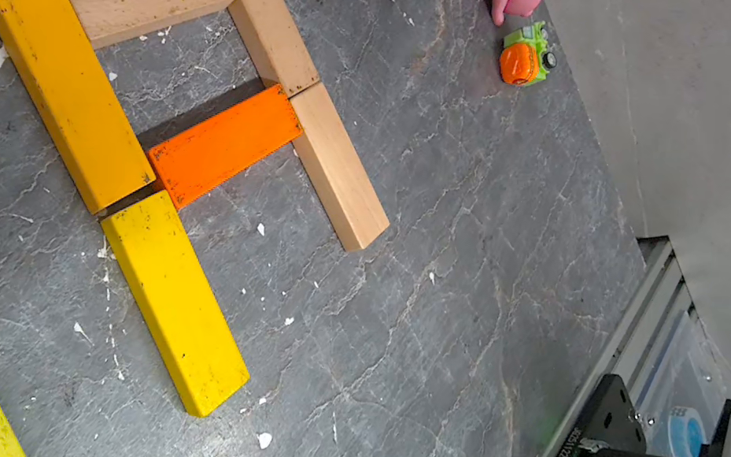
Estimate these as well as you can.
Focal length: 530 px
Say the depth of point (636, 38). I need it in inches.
23.5 in.
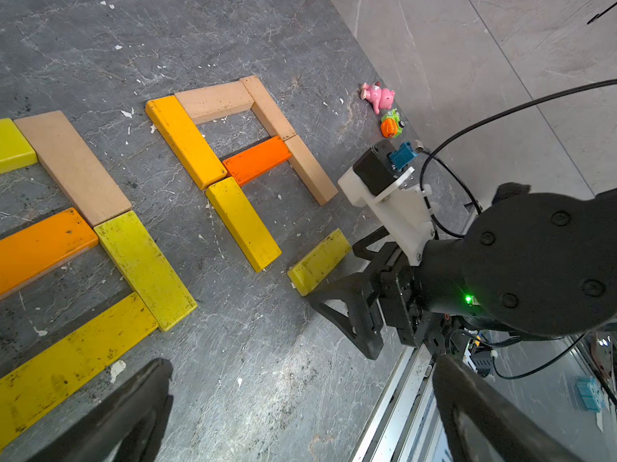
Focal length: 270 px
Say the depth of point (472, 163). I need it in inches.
24.2 in.
